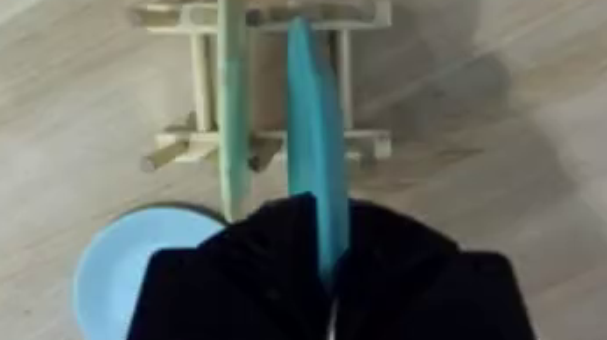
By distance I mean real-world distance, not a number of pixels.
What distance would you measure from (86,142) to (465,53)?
0.707ft

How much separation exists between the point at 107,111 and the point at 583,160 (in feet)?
0.865

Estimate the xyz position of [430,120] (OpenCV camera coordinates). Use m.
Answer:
(0.069, -0.027, 0.348)

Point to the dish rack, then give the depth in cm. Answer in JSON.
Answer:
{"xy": [264, 85], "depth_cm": 34.8}

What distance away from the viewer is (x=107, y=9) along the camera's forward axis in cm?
35.0

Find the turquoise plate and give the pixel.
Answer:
(314, 125)

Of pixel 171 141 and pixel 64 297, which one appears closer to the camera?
pixel 171 141

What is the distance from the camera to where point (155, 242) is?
37.0 cm

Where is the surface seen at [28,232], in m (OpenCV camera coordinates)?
(-0.160, 0.036, 0.380)

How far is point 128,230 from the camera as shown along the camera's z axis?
1.205 ft

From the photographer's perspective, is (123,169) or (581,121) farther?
(123,169)

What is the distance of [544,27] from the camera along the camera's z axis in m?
0.334

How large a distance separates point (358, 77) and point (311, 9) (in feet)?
0.146

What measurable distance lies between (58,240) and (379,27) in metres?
0.221

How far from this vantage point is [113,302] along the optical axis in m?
0.379

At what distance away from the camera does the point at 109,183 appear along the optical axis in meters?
0.370

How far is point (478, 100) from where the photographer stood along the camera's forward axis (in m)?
0.344

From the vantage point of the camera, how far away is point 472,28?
13.26 inches
